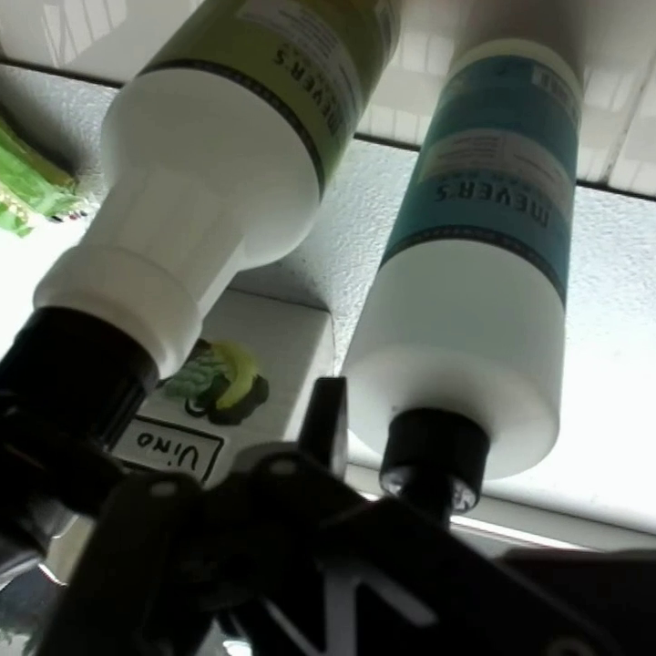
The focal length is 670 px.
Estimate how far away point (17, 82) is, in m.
0.345
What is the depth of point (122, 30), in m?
0.311
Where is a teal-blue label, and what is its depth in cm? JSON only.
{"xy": [486, 219], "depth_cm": 19.5}
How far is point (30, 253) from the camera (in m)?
0.448
